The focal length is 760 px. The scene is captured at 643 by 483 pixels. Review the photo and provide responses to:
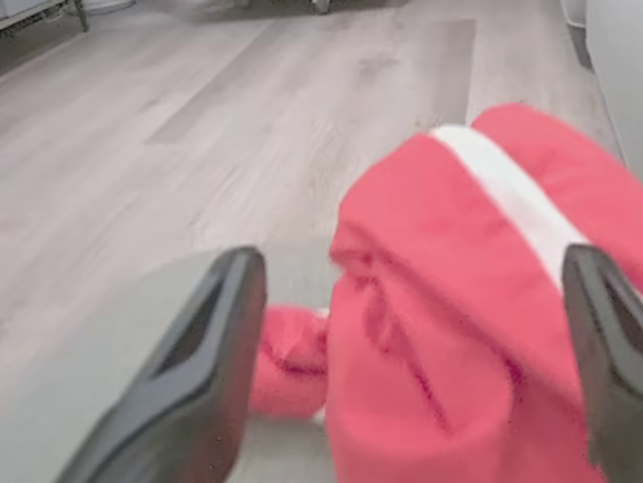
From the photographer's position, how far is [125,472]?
73 millimetres

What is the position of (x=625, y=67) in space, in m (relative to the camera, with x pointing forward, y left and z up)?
(1.020, -0.429, 0.246)

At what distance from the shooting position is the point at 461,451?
0.651ft

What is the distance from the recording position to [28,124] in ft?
6.492

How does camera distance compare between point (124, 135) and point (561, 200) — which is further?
point (124, 135)

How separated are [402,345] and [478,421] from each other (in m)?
0.038

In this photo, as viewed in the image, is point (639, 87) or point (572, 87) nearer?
point (639, 87)

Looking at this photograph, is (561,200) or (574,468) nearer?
(574,468)

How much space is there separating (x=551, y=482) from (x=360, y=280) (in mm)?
91

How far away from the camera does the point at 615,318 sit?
9.0 cm

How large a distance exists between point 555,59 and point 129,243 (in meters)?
1.117

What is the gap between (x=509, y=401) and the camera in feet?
0.671

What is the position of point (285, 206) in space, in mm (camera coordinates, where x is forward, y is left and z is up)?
(1343, 61, 61)

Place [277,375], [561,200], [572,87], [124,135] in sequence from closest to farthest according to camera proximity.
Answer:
[561,200] → [277,375] → [572,87] → [124,135]

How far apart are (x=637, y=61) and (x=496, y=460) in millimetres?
872

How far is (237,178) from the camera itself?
4.874ft

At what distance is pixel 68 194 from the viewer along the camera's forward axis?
5.064 ft

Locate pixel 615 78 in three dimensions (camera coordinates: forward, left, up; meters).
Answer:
(1.102, -0.448, 0.248)

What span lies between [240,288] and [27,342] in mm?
1090

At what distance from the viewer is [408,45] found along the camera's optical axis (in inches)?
82.65

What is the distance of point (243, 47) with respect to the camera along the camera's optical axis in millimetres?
2356

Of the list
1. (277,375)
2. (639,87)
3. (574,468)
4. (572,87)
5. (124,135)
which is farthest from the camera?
(124,135)

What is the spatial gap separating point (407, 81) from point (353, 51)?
34.5cm
